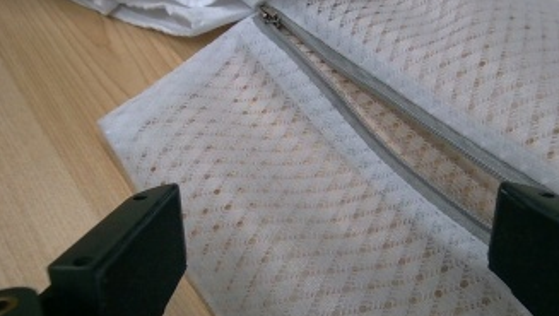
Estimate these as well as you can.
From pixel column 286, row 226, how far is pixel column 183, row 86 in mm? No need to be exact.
72 millimetres
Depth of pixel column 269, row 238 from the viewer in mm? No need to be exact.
124 millimetres
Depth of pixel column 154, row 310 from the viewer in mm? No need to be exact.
76 millimetres
